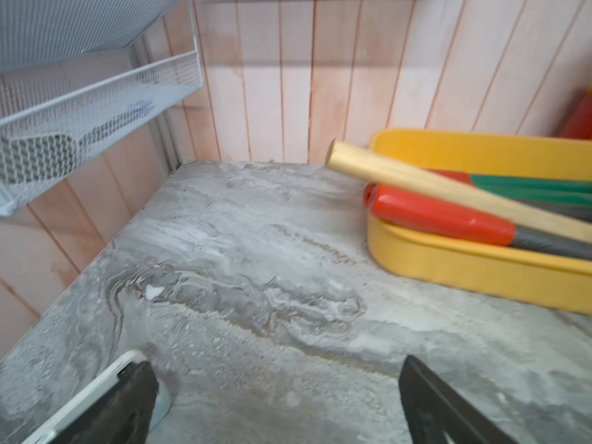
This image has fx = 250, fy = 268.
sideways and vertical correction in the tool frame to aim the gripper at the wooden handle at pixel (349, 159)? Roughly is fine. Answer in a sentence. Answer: Aligning the claw with the wooden handle at pixel (349, 159) in the gripper's frame takes 6 cm to the right and 4 cm up.
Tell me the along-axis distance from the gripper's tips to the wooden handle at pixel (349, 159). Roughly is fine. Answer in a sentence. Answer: In the pointing direction, the distance still to close between the jaws and the wooden handle at pixel (349, 159) is 15 cm.
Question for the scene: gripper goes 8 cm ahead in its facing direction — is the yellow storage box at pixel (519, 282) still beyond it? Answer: Yes
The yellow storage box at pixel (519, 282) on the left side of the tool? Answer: No
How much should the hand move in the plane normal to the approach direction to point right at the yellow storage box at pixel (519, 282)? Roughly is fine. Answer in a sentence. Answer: Aligning the claw with the yellow storage box at pixel (519, 282) in the tool frame takes 22 cm to the right and 6 cm down.
